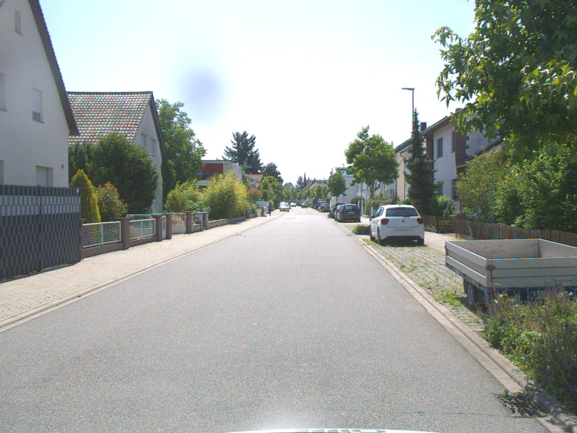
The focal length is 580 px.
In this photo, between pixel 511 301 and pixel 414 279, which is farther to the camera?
pixel 414 279

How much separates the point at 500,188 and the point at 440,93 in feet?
52.5

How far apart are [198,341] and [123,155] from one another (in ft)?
80.9

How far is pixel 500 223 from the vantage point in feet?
63.8

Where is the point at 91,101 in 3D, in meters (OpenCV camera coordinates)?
(-12.46, -6.97, 37.35)

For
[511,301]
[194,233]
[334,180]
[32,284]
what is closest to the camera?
[511,301]

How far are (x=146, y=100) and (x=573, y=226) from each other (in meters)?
28.3

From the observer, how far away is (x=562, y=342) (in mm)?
5020

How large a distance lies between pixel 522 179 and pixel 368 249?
18.3ft

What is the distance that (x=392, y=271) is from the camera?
13.5 meters

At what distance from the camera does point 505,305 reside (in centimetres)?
718

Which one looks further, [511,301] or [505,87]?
[511,301]

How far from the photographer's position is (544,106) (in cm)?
514

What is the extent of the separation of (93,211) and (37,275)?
5.49 metres

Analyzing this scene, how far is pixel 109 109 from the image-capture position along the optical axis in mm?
36348

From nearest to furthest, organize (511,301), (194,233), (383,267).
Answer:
(511,301) → (383,267) → (194,233)

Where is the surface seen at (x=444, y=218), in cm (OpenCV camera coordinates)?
(793, 9, 2928)

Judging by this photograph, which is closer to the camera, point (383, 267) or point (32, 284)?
point (32, 284)

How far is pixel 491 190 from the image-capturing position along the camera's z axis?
855 inches

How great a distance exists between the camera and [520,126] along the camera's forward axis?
5.93m

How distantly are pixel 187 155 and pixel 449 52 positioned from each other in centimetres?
4766

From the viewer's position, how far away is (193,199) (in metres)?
43.8

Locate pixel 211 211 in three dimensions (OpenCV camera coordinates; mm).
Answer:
(-5484, -358, 41612)
